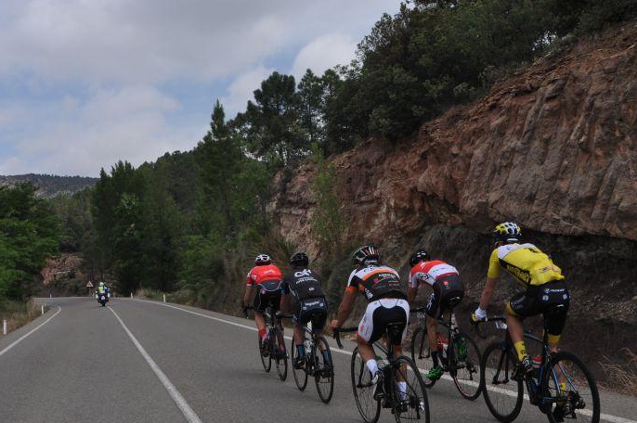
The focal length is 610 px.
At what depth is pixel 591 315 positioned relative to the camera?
1000cm

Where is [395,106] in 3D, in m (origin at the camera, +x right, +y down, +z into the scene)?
(2.67, -3.63, 21.07)

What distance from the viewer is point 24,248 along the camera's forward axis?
45.0 metres

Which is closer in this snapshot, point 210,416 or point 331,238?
point 210,416

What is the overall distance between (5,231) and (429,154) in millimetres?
38497

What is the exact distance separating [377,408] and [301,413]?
49.2 inches

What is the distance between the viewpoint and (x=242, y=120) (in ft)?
162

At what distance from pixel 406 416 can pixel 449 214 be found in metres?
11.8

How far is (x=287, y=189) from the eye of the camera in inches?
1281

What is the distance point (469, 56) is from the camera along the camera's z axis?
19049 millimetres

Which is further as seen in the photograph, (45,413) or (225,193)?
(225,193)

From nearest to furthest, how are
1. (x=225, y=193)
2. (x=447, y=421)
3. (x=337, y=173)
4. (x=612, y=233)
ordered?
(x=447, y=421) → (x=612, y=233) → (x=337, y=173) → (x=225, y=193)

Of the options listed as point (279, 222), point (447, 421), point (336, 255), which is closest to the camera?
point (447, 421)

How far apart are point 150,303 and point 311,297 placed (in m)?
37.6

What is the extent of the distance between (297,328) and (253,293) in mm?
2088

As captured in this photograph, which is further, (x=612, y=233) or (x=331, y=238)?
(x=331, y=238)

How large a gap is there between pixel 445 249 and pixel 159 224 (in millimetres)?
59174

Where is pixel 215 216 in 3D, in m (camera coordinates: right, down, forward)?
(-6.42, 0.36, 39.06)

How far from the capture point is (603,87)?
1148 cm

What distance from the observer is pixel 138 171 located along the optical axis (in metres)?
80.5

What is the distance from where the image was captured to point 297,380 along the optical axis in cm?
868

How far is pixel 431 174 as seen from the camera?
17.7 metres

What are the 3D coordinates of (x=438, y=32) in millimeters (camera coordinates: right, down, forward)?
(4000, -5908, 20194)
